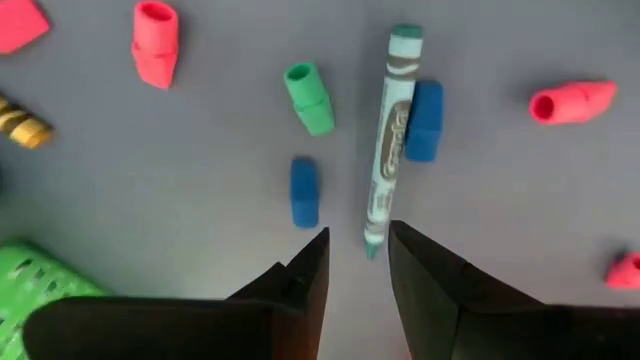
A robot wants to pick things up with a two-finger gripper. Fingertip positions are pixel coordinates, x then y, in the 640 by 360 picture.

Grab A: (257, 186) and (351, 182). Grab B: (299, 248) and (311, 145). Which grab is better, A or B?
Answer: A

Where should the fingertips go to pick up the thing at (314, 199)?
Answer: [[262, 192], [347, 192]]

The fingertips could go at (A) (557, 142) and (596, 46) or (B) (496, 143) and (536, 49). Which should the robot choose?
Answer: A

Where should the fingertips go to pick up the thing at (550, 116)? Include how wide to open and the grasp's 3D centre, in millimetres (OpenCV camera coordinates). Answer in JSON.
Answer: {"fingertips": [[544, 146], [590, 39]], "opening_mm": 34, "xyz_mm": [76, -27, 100]}

